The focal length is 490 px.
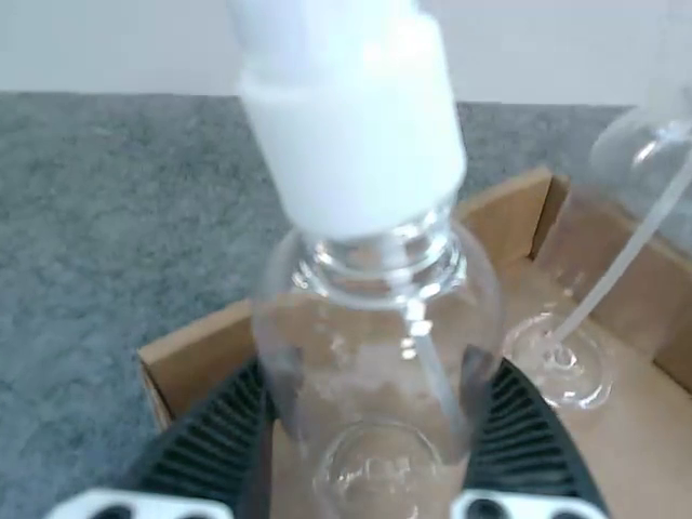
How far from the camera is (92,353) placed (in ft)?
0.55

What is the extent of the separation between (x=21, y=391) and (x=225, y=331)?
8.3 cm

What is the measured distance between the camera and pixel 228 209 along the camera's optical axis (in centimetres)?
21.5

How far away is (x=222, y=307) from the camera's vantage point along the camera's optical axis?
18.0cm

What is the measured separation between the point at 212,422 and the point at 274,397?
0.02 meters

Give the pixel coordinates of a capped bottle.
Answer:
[378, 314]

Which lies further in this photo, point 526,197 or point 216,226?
point 216,226

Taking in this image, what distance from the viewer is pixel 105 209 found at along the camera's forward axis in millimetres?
212

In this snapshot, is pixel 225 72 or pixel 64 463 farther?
pixel 225 72

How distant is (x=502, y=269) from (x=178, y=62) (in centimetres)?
20.1

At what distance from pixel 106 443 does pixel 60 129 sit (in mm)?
178

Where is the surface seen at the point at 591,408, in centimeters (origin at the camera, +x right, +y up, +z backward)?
(7.5, -4.8, -15.8)

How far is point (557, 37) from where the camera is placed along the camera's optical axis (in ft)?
0.84

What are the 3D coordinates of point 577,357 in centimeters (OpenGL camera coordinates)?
(7.6, -3.4, -17.0)

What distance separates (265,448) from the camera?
9.2cm

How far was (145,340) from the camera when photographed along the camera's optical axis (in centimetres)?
17.0

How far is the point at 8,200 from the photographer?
21.4 cm

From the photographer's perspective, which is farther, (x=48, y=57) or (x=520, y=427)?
(x=48, y=57)
